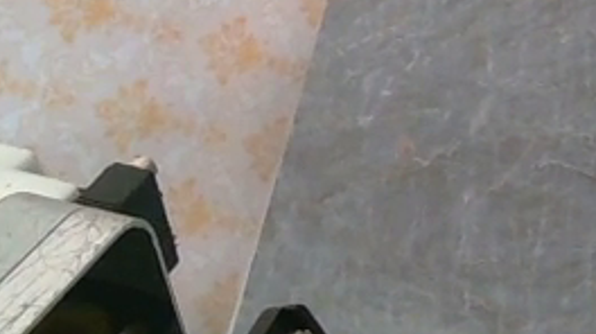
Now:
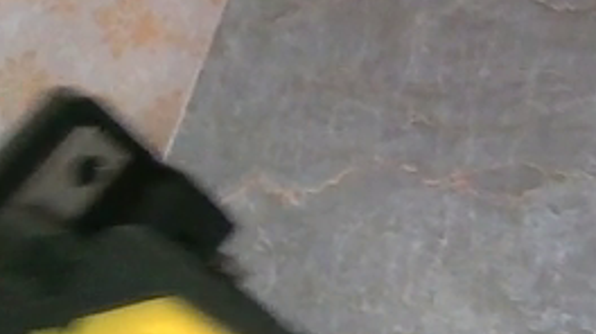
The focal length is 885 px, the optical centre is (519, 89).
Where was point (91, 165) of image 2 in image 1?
moved
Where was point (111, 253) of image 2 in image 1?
moved
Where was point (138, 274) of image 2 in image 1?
moved
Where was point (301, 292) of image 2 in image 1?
out of view
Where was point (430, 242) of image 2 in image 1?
out of view
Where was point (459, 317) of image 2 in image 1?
out of view
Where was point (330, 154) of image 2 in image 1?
out of view
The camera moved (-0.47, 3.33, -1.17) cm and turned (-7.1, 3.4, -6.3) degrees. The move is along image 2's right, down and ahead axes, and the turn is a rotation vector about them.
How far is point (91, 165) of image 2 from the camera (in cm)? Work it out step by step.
In image 1: it moved, so can't triangulate
Estimated depth ≈ 15.7 cm
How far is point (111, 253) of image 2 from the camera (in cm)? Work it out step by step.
In image 1: it moved, so can't triangulate
Estimated depth ≈ 13.2 cm
